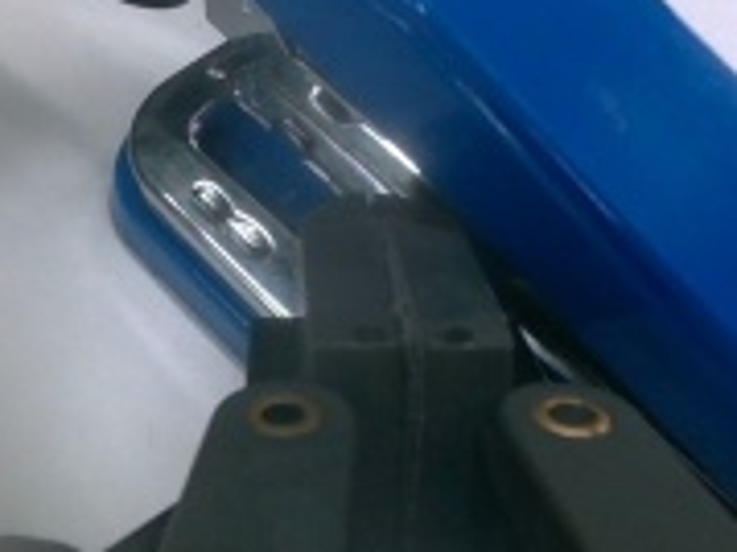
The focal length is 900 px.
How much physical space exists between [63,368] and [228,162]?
0.118 feet

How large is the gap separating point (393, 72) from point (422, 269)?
2.0 centimetres

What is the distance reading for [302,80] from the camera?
11.4 centimetres

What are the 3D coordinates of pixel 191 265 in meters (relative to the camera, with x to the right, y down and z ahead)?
(-0.024, -0.001, 0.119)

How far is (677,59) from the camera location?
0.281ft

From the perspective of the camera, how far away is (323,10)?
9.0cm

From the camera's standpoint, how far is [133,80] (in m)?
0.15

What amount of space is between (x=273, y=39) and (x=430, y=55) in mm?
39

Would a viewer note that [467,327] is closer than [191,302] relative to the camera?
Yes

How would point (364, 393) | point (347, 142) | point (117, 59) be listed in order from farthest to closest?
1. point (117, 59)
2. point (347, 142)
3. point (364, 393)

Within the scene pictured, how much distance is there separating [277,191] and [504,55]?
0.139 ft

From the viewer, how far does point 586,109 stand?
82 mm

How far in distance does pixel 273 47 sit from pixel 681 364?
6.5 centimetres

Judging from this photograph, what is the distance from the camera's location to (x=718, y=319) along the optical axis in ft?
0.26

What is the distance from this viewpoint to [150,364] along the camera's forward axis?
121mm

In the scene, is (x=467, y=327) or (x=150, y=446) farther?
(x=150, y=446)

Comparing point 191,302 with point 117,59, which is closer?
point 191,302

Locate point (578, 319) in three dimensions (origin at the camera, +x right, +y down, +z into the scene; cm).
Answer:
(1.9, 0.4, 8.4)

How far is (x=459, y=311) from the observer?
7.5 centimetres

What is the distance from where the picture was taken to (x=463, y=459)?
0.07 metres

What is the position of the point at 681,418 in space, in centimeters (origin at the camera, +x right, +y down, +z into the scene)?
(2.8, 1.3, 8.6)

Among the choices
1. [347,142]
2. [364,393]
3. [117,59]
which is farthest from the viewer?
[117,59]
